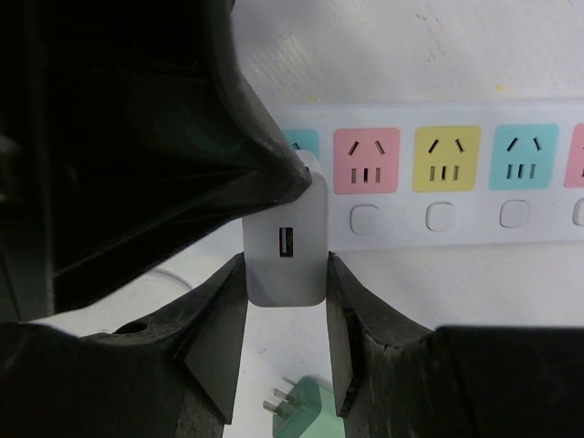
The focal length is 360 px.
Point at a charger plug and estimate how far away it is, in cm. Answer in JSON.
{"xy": [285, 233], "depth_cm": 13.3}
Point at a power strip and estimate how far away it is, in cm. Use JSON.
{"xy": [474, 228], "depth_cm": 19.9}
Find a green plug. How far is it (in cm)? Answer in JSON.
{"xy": [297, 406], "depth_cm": 24.2}
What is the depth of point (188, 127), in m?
0.062
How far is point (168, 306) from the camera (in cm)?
9.1
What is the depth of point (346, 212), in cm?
19.5
